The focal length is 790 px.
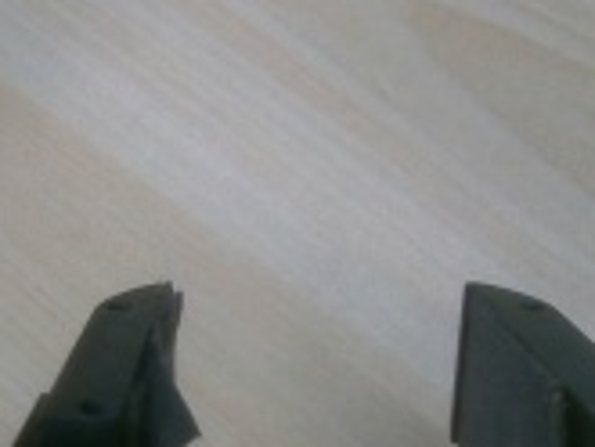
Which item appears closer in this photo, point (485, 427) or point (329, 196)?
point (485, 427)

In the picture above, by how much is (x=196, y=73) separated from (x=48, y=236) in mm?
48

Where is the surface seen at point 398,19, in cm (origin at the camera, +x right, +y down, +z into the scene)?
(2.1, -4.3, 17.4)

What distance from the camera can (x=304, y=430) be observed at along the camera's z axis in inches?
5.64

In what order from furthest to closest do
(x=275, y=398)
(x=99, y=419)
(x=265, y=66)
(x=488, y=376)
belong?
(x=265, y=66) > (x=275, y=398) > (x=488, y=376) > (x=99, y=419)

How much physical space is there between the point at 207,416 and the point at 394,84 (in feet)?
0.257

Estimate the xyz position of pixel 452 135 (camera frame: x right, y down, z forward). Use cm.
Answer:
(3.1, -1.7, 16.2)

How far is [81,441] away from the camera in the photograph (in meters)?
0.070

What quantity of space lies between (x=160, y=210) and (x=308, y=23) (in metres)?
0.053

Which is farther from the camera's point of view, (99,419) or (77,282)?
(77,282)

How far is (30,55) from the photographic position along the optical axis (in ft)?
0.597

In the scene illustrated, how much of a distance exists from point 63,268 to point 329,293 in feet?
0.183

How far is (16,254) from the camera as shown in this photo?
16.3cm

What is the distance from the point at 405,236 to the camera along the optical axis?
0.156 m

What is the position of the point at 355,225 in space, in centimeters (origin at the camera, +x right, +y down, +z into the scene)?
(1.1, 0.1, 15.8)

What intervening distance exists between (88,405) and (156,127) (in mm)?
105

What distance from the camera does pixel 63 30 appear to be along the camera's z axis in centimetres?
18.4

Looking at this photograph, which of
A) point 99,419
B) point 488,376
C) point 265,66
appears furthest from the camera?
point 265,66

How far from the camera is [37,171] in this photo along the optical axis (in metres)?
0.170

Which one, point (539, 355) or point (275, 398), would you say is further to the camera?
point (275, 398)

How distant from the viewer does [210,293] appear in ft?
0.509

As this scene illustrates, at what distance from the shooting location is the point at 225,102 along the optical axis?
171 mm

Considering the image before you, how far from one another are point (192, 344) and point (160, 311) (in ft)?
0.185
